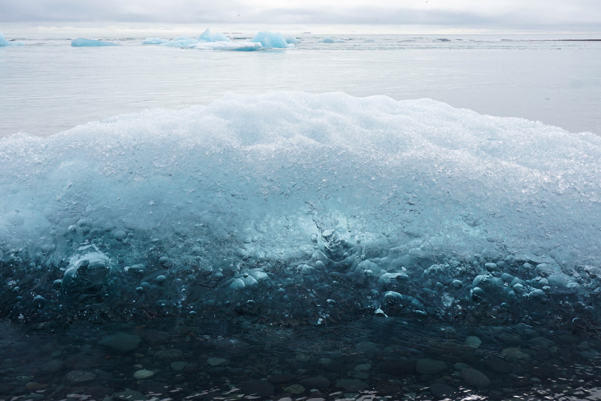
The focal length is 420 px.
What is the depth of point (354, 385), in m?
1.76
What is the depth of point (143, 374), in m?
1.82
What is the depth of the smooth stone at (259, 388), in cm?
173.2
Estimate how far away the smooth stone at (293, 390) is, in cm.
172.9
